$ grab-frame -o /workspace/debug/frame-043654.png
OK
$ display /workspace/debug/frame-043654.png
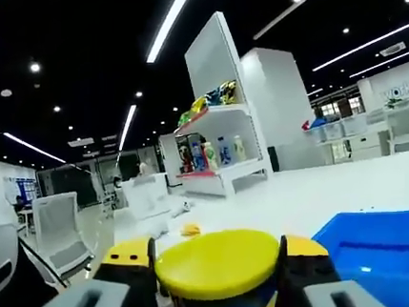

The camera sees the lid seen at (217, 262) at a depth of nine centimetres.
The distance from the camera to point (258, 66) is two hundred ninety-six centimetres.
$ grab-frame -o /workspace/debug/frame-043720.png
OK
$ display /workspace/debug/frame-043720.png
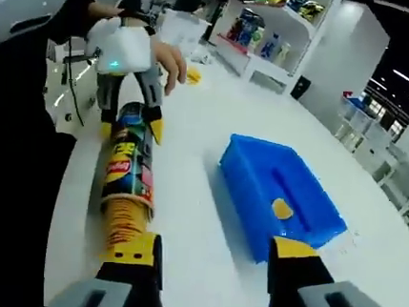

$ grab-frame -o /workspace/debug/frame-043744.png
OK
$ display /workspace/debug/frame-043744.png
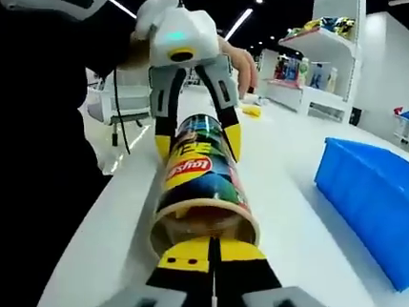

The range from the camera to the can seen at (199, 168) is thirteen centimetres.
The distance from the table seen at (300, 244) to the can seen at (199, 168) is twelve centimetres.
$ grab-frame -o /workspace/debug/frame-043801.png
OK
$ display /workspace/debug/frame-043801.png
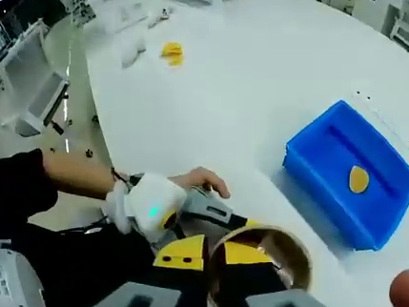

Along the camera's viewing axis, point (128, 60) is sixty-one centimetres out.
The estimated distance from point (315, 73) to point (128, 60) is sixty centimetres.
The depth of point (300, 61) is forty-nine centimetres.
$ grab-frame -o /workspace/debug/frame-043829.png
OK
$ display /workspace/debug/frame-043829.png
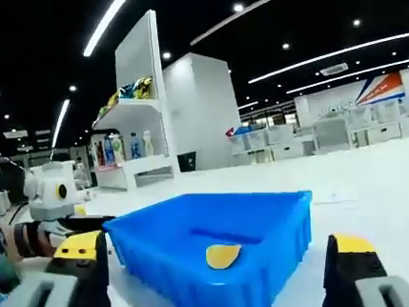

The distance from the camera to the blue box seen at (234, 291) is ten centimetres.
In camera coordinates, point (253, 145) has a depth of two hundred seventy-four centimetres.
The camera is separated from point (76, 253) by eight centimetres.
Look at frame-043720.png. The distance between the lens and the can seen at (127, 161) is twenty-three centimetres.
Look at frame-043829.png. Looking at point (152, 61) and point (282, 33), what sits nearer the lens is point (152, 61).
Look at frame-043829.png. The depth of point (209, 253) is twenty-four centimetres.
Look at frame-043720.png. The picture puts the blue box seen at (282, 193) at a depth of forty-one centimetres.
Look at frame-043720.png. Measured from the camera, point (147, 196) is twenty-one centimetres away.
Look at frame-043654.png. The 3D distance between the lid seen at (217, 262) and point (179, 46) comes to three hundred forty-six centimetres.
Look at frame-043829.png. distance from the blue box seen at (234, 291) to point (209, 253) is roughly fourteen centimetres
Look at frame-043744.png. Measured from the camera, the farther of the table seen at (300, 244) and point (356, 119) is point (356, 119).
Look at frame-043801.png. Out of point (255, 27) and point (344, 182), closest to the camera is point (344, 182).
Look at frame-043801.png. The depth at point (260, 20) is sixty-four centimetres.
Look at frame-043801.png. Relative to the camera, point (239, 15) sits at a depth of sixty-nine centimetres.
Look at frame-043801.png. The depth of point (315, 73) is forty-five centimetres.
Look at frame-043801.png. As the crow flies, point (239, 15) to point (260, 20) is ten centimetres.
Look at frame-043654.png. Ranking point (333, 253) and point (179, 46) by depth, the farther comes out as point (179, 46).
